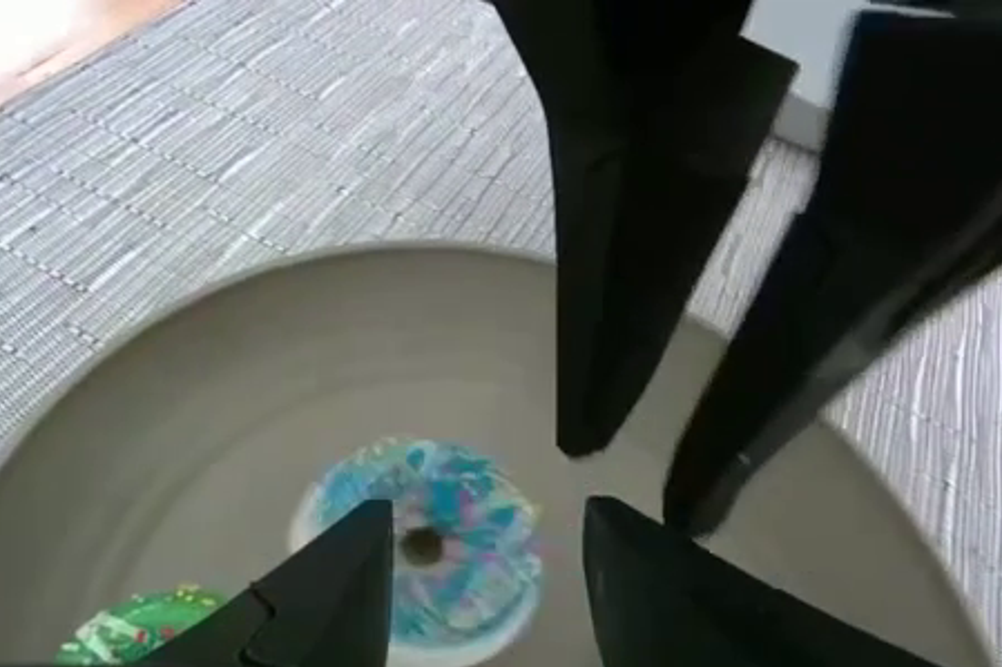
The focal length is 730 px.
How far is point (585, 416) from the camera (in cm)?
12.3
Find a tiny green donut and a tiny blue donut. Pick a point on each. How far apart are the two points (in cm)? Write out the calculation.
Tiny green donut: at (119, 636), depth ≈ 12.2 cm
Tiny blue donut: at (465, 545), depth ≈ 14.7 cm
Offset in the image plane ≈ 6.1 cm
Depth offset = 14.7 - 12.2 = 2.5 cm
Straight-line distance = √(offset in the image plane² + depth offset²) = √(6.1² + 2.5²) = 6.6 cm
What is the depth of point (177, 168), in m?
0.22
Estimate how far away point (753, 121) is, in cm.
11.9
